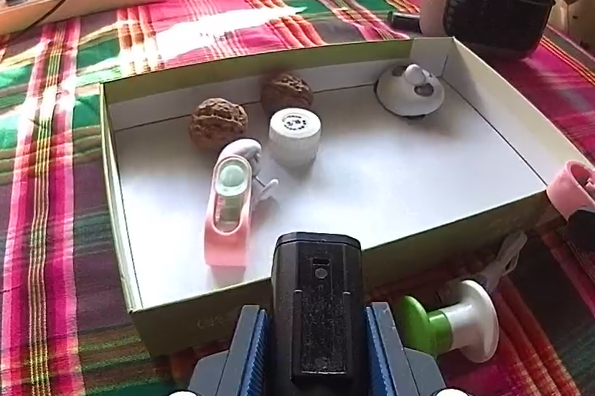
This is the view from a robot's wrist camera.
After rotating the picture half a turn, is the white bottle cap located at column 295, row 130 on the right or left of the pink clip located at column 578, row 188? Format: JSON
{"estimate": "right"}
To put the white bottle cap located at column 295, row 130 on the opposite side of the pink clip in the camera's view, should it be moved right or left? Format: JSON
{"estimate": "right"}
